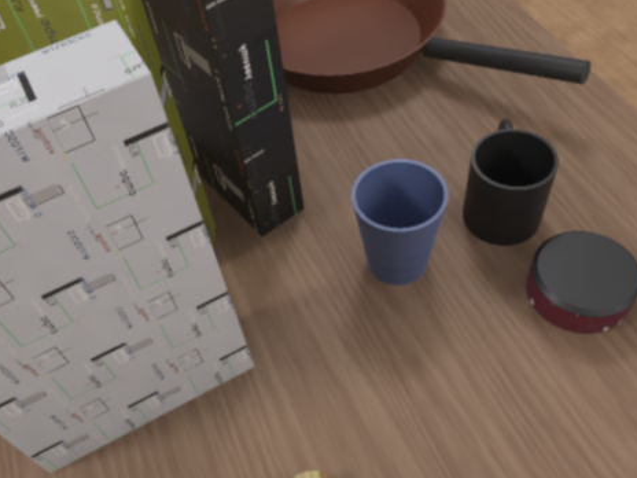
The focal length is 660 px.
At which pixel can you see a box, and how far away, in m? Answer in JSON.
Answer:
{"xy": [207, 22], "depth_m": 0.451}

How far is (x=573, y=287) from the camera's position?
53.2 centimetres

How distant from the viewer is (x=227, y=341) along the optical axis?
50.1 centimetres

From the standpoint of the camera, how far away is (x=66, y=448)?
0.49 metres

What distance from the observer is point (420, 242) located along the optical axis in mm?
530

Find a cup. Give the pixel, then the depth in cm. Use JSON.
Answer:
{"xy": [398, 206], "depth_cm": 58.8}

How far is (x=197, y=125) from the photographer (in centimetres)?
60.1

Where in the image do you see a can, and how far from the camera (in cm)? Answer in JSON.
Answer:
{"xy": [584, 282], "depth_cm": 53.5}

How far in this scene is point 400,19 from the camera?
81.7cm

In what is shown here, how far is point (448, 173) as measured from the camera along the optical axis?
0.67 m

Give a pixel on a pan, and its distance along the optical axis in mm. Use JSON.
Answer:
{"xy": [378, 25], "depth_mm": 814}
